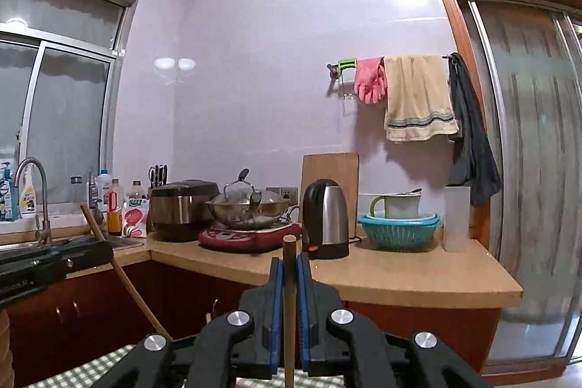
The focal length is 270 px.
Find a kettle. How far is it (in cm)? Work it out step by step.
Position in the image: (324, 212)
Edges: (301, 220), (347, 218)
Size in the image = √((347 - 301)² + (220 - 218)²) = 46 px
Physical size ≈ 14.0 cm
Distance = focal length · physical size / size in the image = 270 · 14.0 / 46 = 82.2 cm
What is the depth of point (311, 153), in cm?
121.0
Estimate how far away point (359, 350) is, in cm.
6.2
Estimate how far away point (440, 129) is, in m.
0.848
